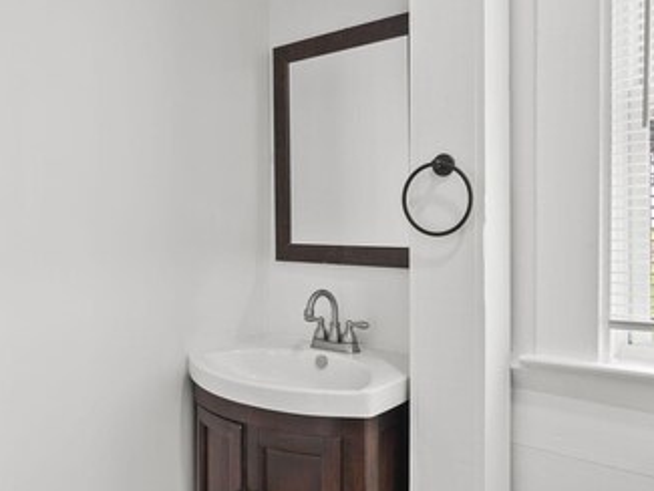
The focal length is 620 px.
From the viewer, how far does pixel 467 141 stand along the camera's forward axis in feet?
4.59

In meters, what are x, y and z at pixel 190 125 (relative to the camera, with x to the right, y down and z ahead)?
(-0.42, -0.36, 1.83)

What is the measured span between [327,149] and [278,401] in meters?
0.86

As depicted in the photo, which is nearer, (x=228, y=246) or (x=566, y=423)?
(x=566, y=423)

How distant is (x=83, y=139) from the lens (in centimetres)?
152

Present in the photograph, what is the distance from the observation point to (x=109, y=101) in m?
1.59

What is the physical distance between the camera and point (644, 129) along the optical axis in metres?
1.41

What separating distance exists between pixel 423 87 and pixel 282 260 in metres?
0.87

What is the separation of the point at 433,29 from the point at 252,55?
82 centimetres

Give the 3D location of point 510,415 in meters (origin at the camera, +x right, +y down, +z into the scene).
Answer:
(0.43, 0.40, 1.52)

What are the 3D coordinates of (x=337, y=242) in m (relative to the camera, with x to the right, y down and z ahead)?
(0.03, -0.01, 1.97)

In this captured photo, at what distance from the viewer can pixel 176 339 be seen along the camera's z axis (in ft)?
5.87

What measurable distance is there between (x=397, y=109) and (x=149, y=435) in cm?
118

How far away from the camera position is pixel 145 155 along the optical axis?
169 cm

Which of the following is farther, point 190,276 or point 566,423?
point 190,276

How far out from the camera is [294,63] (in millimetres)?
2059

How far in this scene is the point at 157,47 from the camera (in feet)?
5.64

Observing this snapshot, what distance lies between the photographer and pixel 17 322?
1385 mm

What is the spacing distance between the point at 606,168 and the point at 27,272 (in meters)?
1.34

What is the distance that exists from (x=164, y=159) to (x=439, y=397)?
0.98 m

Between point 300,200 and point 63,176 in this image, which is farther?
point 300,200
